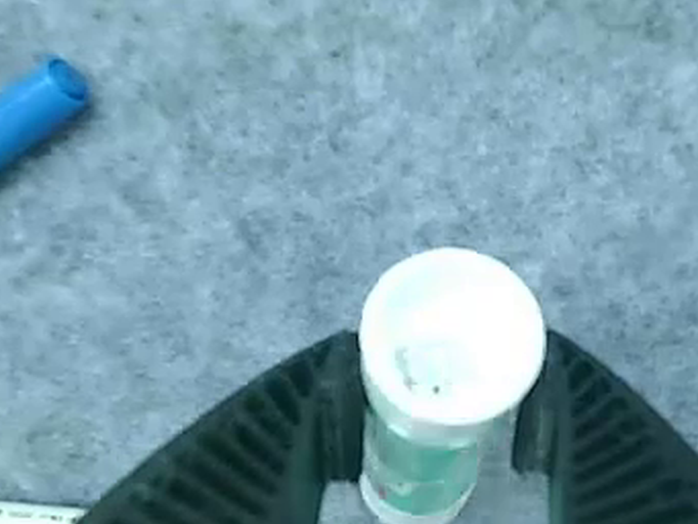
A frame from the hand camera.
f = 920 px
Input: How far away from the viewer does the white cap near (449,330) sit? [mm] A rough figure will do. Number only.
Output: 114
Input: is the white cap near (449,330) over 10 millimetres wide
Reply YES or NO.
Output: YES
